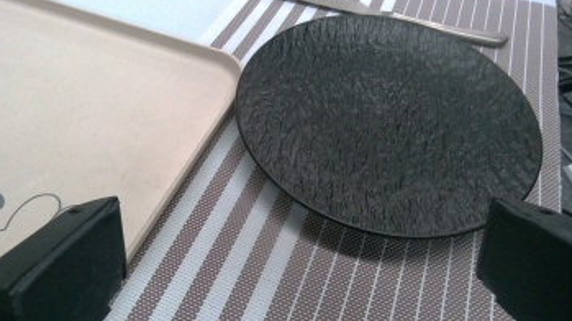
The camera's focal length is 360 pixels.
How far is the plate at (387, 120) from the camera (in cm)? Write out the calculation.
Real size ≈ 20.7 cm
Edges: (239, 80), (536, 173)
Size in the image = √((536 − 239)² + (173 − 80)²) = 311 px
Depth = focal length × real size ÷ size in the image = 360 × 20.7 ÷ 311 = 24.0 cm
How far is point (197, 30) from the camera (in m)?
0.327
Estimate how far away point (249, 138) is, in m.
0.231
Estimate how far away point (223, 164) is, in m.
0.248
